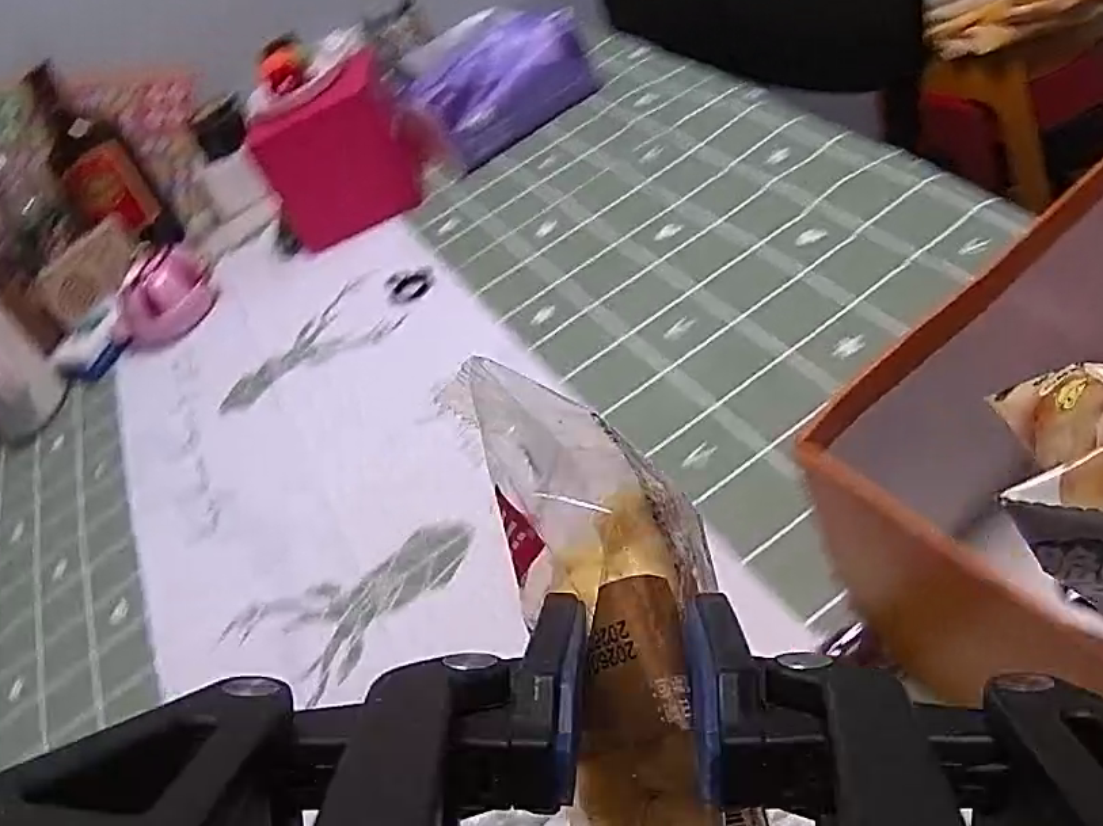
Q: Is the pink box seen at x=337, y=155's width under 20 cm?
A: yes
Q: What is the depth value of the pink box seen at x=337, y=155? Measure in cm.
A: 79.2 cm.
